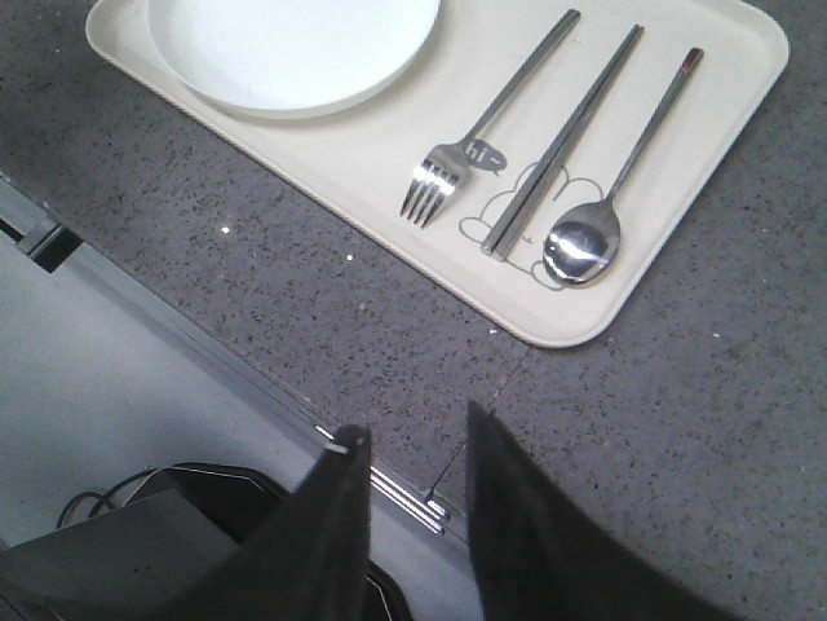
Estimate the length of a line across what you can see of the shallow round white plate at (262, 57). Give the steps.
Real span ~ 15.4 cm
Edge pixels: (164, 58), (412, 58)
Apparent span = 412 - 164 = 248 px
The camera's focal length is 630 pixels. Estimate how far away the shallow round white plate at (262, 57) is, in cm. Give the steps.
Depth = focal length * real span / apparent span = 630 * 15.4 / 248 = 39.1 cm
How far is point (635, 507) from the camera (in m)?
0.296
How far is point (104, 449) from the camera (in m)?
1.129
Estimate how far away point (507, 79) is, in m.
0.395
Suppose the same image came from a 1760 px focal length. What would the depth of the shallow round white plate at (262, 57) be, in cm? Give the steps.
Depth = focal length * real span / apparent span = 1760 * 15.4 / 248 = 109.3 cm
